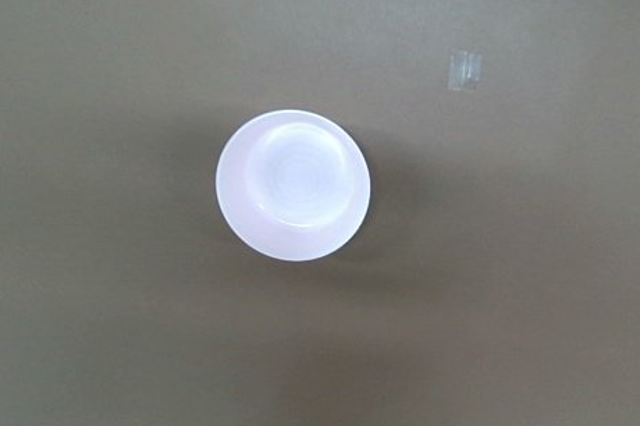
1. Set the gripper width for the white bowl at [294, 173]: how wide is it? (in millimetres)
The white bowl at [294, 173]: about 127mm.
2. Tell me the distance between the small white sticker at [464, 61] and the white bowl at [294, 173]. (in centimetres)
approx 16.7cm
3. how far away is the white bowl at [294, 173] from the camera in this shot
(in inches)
Depth: 18.2in.
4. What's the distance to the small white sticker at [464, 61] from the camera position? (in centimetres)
Roughly 43.4cm from the viewpoint.
